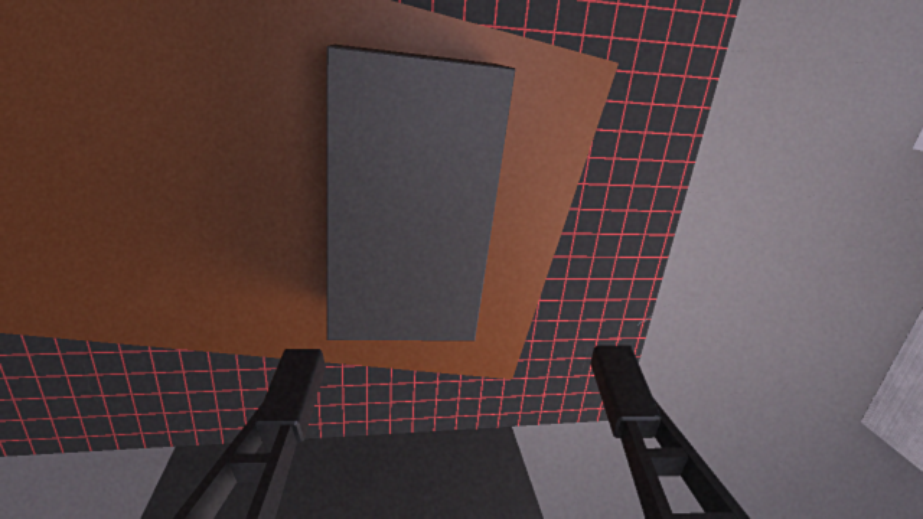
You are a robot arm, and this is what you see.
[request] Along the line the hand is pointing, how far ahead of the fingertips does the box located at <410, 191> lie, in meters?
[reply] 0.159
